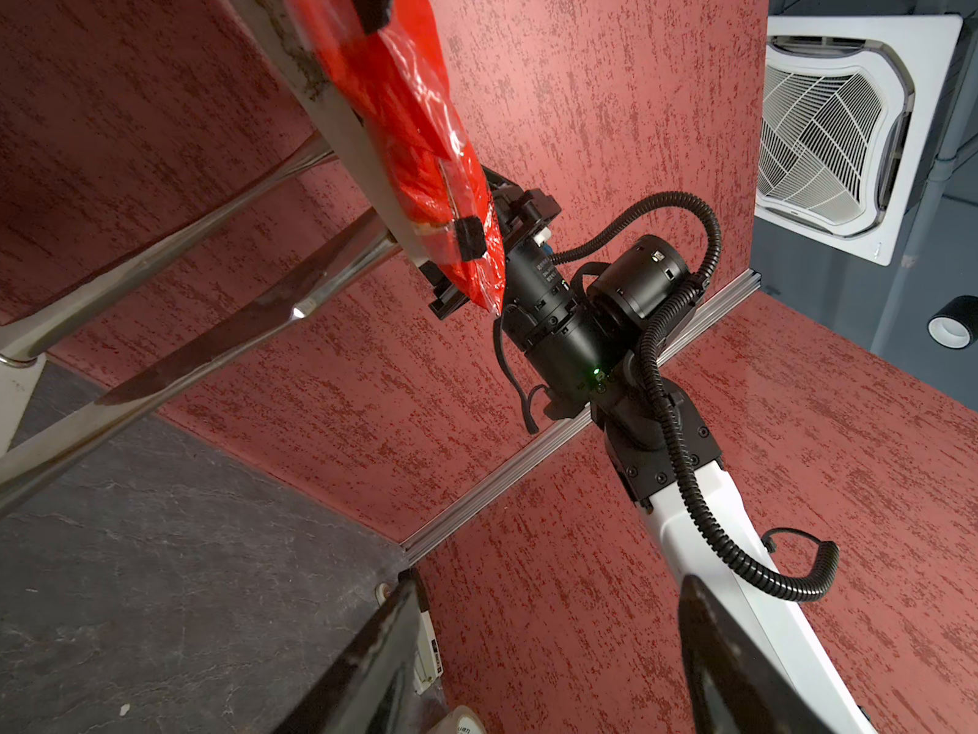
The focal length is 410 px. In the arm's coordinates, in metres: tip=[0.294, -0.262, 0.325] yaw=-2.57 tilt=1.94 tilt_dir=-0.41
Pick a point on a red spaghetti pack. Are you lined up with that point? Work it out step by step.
Red spaghetti pack: at (376, 41)
Where the gripper would land if lowered vertically: below the picture
Offset right in the picture ≈ -0.120 m
Offset up in the picture ≈ -0.024 m, ignoring height (the point only appears above the landing spot because of the viewpoint)
Picture right, in the arm's axes = (cos(yaw), sin(yaw)) = (cos(-2.57), sin(-2.57)) = (-0.841, -0.541)
Picture up, in the arm's axes = (-sin(yaw), cos(yaw)) = (0.541, -0.841)
Move = offset right · picture right + offset up · picture up = -0.120 · (-0.841, -0.541) + (-0.024) · (0.541, -0.841) = (0.088, 0.085) m
New position = tip + move = (0.294, -0.262) + (0.088, 0.085) = (0.382, -0.177) m
Length of the move = √(0.088² + 0.085²) = 0.122 m
Lined up (within 0.02 m)? 0.122 ≥ 0.02, so no
